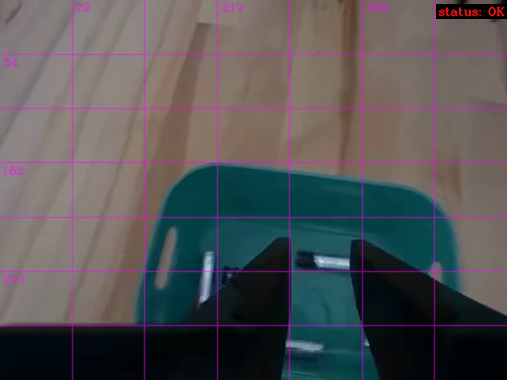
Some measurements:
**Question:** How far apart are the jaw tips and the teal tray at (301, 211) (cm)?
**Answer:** 11.5 centimeters.

